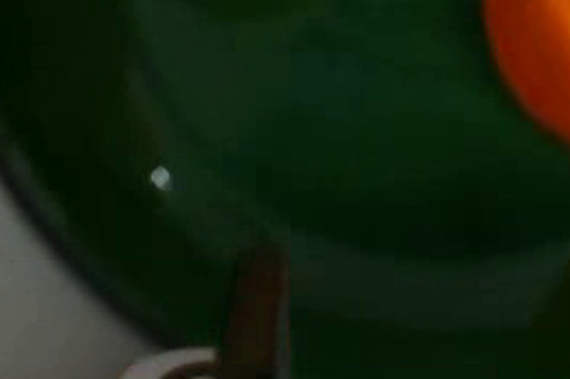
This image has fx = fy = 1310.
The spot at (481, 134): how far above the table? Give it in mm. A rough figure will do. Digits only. 0
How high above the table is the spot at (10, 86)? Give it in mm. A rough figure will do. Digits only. 25
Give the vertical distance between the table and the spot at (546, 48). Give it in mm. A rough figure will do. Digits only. 39
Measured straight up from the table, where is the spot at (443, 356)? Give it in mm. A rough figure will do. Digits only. 16
